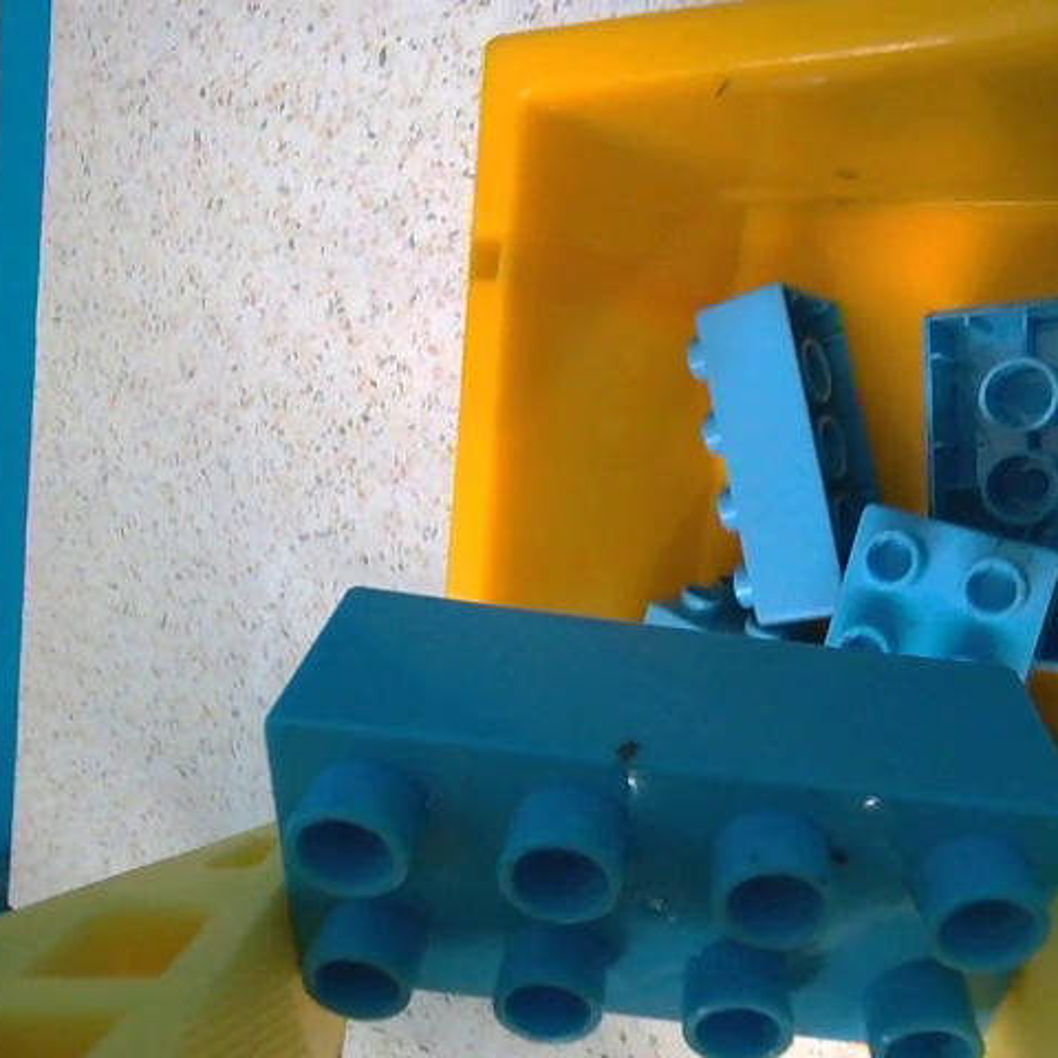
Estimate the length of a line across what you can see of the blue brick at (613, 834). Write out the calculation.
Physical size ≈ 6.4 cm
Opposite edges: (274, 793), (1057, 889)
Size in the image = √((1057 - 274)² + (889 - 793)²) = 789 px
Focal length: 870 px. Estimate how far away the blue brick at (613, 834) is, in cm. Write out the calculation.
Depth = focal length · physical size / size in the image = 870 · 6.4 / 789 = 7.1 cm
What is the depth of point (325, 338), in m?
0.288
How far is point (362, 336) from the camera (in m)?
0.277
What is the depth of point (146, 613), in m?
0.369
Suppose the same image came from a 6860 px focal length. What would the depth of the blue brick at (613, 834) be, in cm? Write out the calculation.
Depth = focal length · physical size / size in the image = 6860 · 6.4 / 789 = 55.6 cm
